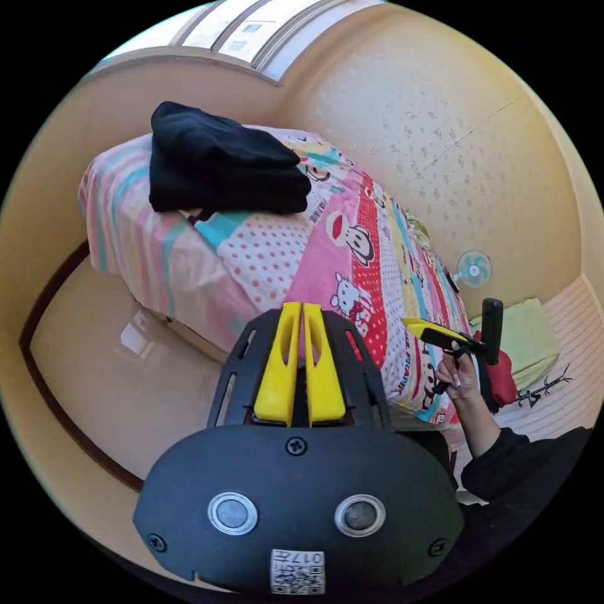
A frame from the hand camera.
Going by depth from the camera, is the surface at (377, 164) the nearer one relative to the surface at (305, 169)?
A) No
B) Yes
=> A) No
I want to know how far the surface at (242, 428) is from the camera.
A) 29 mm
B) 84 mm
C) 17 mm
D) 49 mm
=> D) 49 mm
In this picture, how far from the camera is the surface at (335, 169)?
A) 420 mm
B) 718 mm
=> B) 718 mm
